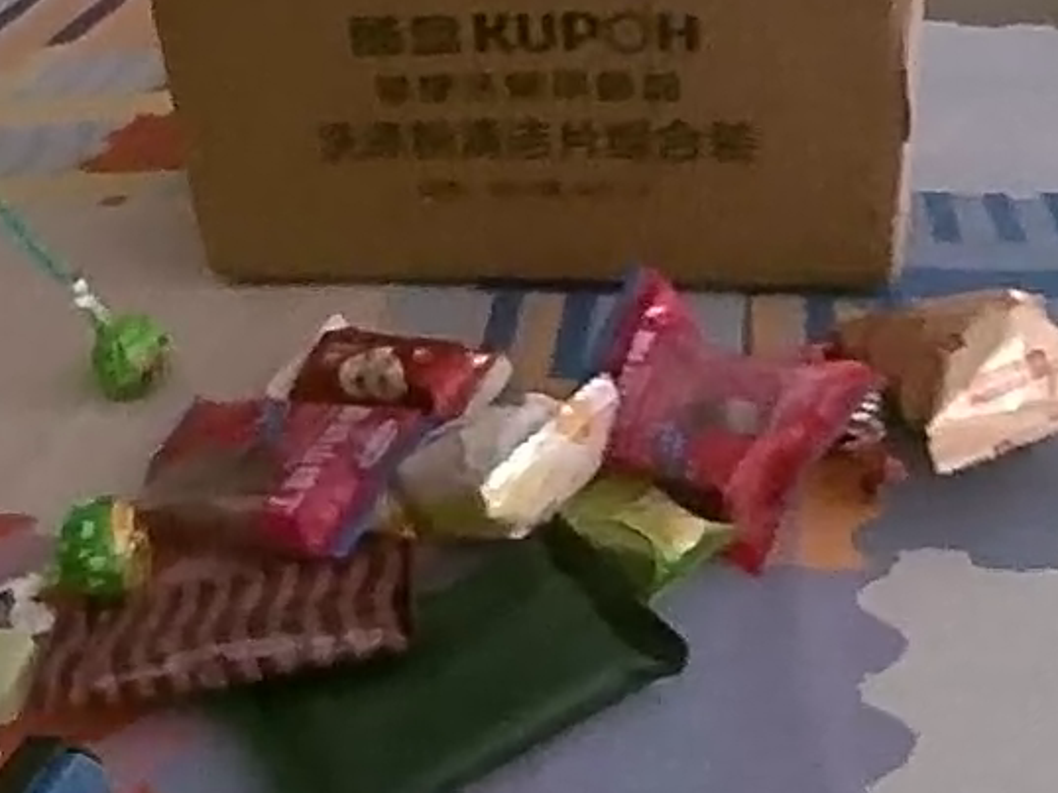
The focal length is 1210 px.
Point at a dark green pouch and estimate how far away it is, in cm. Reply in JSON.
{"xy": [533, 640], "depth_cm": 25.7}
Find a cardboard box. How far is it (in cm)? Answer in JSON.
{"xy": [555, 18], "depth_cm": 33.1}
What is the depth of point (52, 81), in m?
0.60
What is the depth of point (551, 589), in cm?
26.8
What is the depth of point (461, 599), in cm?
26.7
